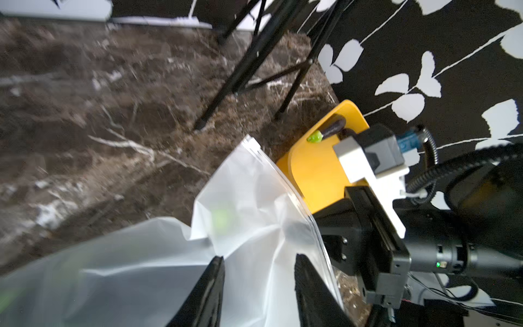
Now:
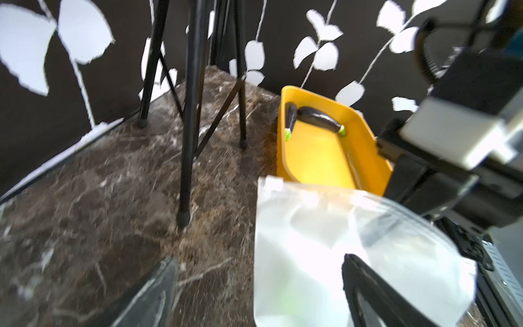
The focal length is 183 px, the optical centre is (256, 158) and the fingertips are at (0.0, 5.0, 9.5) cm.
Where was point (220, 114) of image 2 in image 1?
[274, 76]
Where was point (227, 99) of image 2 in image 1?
[288, 69]
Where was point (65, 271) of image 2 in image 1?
[120, 92]
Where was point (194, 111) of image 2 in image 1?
[251, 56]
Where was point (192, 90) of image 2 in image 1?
[259, 40]
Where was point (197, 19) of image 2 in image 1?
out of view
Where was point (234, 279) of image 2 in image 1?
[201, 186]
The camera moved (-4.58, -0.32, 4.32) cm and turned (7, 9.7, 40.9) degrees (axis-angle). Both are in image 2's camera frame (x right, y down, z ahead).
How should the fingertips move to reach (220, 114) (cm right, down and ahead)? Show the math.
Same point in image 1: (274, 76)
Lens distortion: small, but non-square pixels can throw off triangulation
Depth ≈ 30.1 cm
Right of the camera ≈ -6.0 cm
Down from the camera ≈ -6.7 cm
From the fingertips = (right, down, depth) - fingertips = (-6.0, -6.7, 30.1) - (0.0, 5.0, 9.5) = (-6.0, -11.7, 20.6) cm
Would closing now pinch that exact spot? no
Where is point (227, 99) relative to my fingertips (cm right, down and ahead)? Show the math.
Same point in image 1: (288, 69)
Lens distortion: small, but non-square pixels can throw off triangulation
Depth ≈ 29.0 cm
Right of the camera ≈ -4.6 cm
Down from the camera ≈ -8.7 cm
From the fingertips = (right, down, depth) - fingertips = (-4.6, -8.7, 29.0) - (0.0, 5.0, 9.5) = (-4.6, -13.7, 19.5) cm
Would closing now pinch that exact spot? no
